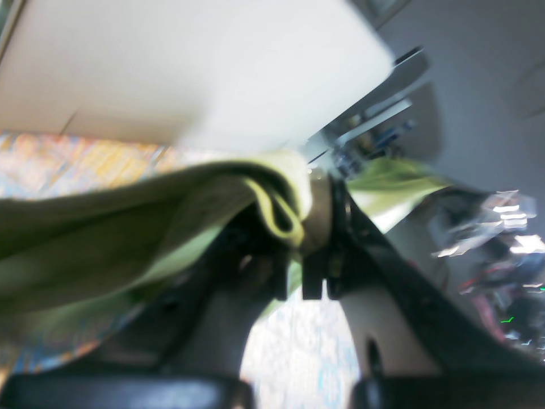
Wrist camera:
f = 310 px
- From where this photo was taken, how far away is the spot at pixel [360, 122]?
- Maybe 1.603 m.
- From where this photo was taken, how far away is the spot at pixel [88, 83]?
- Maybe 0.486 m.
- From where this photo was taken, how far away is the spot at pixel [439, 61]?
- Maybe 1.892 m.
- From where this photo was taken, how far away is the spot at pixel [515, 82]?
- Maybe 1.719 m.
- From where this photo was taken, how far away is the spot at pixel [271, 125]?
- Maybe 0.816 m.
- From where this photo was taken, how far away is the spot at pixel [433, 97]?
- Maybe 1.940 m.
